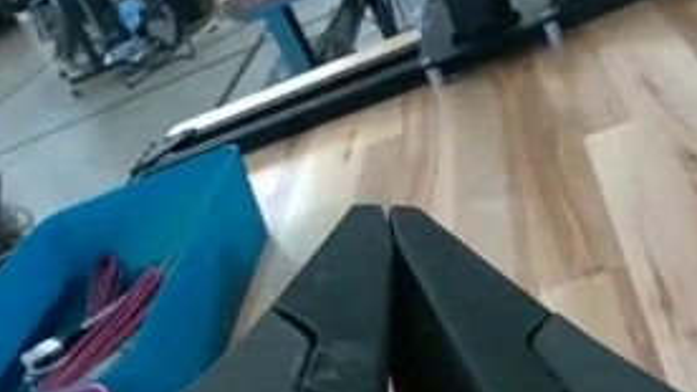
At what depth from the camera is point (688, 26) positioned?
0.599 meters

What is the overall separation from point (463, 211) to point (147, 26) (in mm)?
5039

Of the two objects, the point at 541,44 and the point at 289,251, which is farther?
the point at 541,44

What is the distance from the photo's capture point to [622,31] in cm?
64.2

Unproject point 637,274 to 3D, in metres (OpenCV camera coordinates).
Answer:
(0.136, 0.036, 0.395)

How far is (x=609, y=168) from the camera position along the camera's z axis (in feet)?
1.588

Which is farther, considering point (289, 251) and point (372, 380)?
point (289, 251)

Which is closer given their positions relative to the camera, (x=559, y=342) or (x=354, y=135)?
(x=559, y=342)

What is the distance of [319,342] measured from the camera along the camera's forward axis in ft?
0.225

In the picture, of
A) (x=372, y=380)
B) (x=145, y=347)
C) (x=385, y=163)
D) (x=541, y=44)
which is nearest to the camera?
(x=372, y=380)

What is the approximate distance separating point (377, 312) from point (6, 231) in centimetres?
359.2

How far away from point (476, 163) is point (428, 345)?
19.15 inches

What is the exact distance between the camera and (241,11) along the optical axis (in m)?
1.756

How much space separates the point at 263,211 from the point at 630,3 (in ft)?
1.162

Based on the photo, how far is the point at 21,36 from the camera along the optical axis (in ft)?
16.707

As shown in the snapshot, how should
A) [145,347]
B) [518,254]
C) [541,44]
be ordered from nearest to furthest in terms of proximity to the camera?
[145,347] < [518,254] < [541,44]

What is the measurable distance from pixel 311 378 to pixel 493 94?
0.607 meters

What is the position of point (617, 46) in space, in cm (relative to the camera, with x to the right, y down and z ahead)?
(20.6, -11.5, 62.3)

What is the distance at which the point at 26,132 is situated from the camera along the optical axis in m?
4.798

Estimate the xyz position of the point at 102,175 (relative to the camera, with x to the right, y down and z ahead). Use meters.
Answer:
(-1.125, -0.096, 3.710)

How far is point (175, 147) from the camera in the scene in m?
0.840

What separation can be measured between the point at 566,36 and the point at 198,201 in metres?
0.336

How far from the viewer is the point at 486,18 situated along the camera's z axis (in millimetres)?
710
